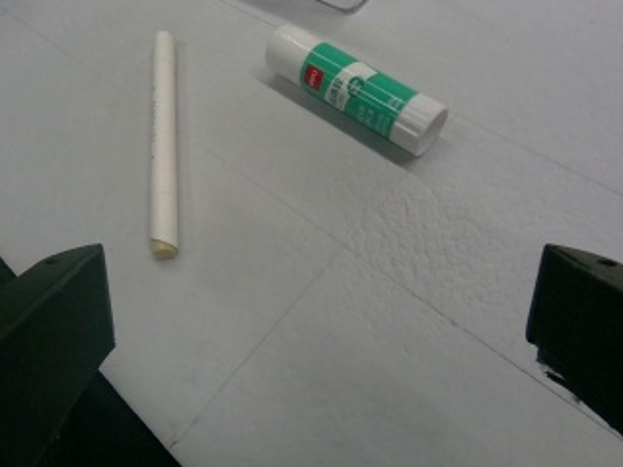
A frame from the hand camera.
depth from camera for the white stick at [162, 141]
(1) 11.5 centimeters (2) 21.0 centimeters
(2) 21.0 centimeters
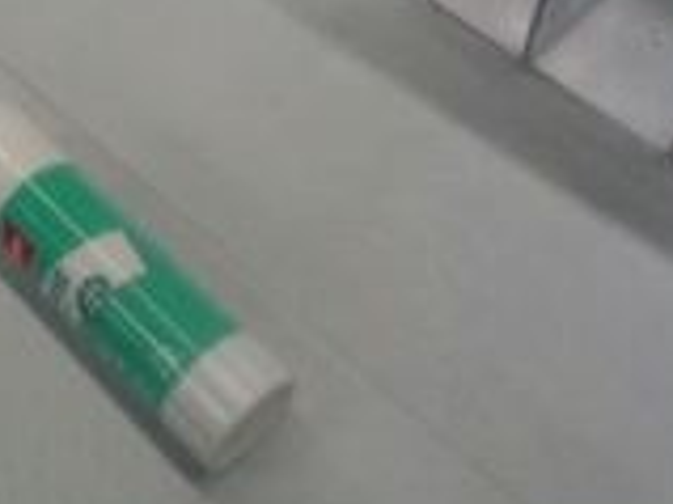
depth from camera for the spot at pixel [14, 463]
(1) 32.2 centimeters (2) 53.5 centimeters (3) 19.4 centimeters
(3) 19.4 centimeters
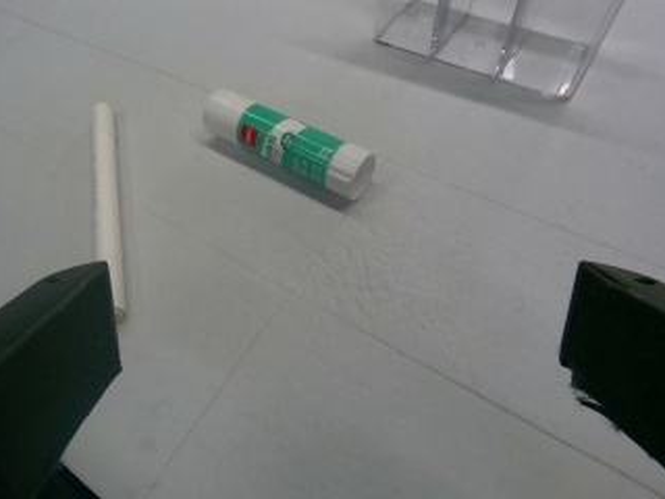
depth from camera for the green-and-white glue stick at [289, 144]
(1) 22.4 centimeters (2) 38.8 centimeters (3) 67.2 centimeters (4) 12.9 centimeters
(1) 22.4 centimeters
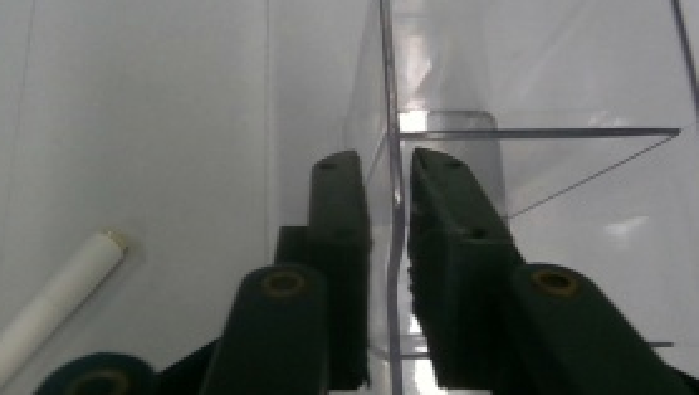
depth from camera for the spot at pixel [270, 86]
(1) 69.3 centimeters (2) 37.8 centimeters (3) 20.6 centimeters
(3) 20.6 centimeters
